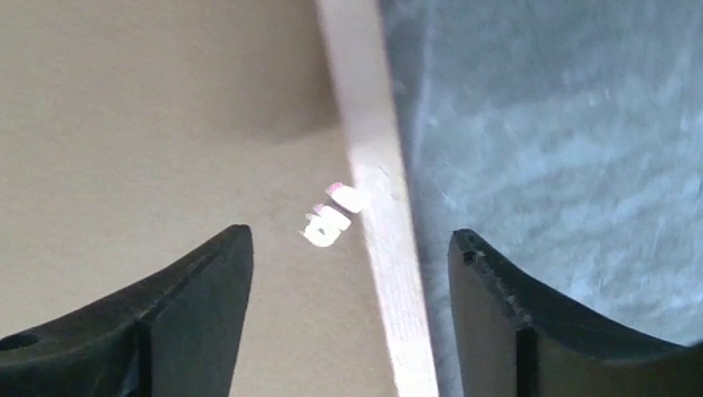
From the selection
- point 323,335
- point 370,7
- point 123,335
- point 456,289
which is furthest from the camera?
point 323,335

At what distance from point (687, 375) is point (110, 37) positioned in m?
0.176

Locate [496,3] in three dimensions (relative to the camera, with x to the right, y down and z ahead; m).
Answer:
(0.043, -0.058, 0.166)

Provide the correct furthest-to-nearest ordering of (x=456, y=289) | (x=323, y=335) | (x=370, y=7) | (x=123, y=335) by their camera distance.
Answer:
1. (x=323, y=335)
2. (x=370, y=7)
3. (x=456, y=289)
4. (x=123, y=335)

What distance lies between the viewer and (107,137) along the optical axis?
0.618 ft

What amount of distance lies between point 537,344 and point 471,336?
0.045 m

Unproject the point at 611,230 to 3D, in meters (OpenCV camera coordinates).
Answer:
(0.092, 0.011, 0.201)

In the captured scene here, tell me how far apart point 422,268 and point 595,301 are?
68 mm

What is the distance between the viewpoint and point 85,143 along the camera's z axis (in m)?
0.190

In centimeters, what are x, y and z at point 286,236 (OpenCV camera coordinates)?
(-2.3, 1.3, 20.4)

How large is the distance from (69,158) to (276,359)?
10.6 cm

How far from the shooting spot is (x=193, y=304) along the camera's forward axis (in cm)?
10.3

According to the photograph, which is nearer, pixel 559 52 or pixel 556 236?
pixel 559 52

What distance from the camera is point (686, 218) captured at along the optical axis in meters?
0.198

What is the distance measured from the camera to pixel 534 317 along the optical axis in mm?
85

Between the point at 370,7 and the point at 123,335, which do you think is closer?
the point at 123,335

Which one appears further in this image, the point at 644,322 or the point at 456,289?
the point at 644,322

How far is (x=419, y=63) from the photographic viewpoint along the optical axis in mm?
175

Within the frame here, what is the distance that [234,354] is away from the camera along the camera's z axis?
13.4 centimetres

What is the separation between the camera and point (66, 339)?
7.8 centimetres

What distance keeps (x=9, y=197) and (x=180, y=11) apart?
3.57 inches

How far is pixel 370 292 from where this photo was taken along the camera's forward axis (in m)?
0.213

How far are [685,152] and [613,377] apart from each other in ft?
0.551
